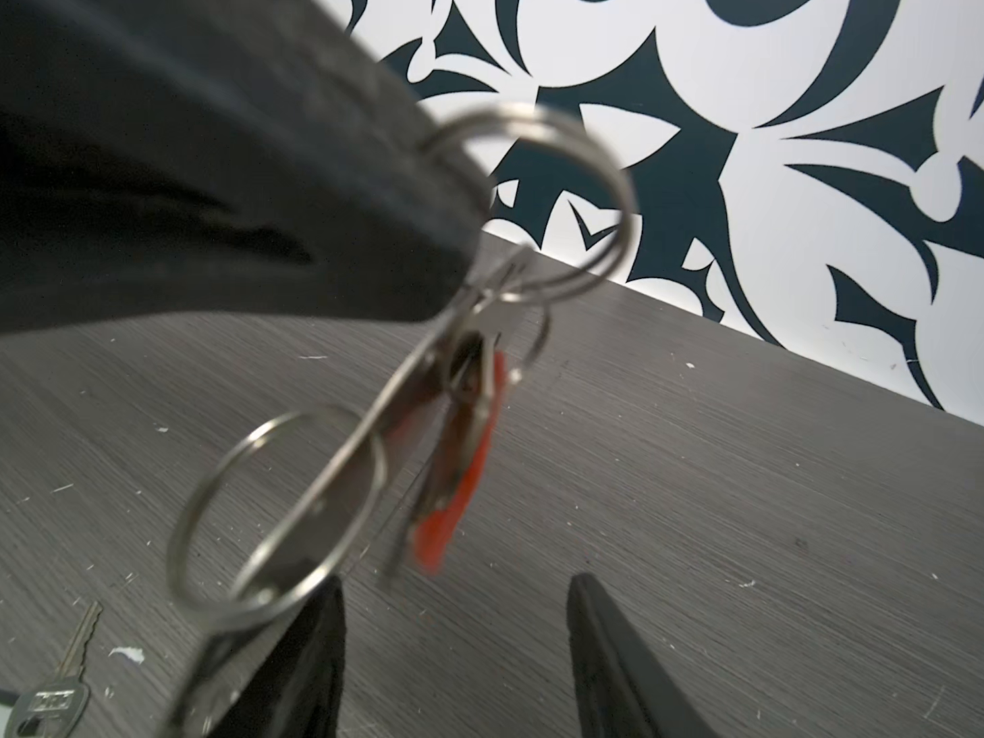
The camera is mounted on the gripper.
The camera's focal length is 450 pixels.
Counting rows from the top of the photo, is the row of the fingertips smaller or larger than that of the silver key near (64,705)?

smaller

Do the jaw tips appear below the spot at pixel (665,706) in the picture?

no

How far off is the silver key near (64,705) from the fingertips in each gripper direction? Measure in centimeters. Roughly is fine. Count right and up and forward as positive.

-17, -13, 4

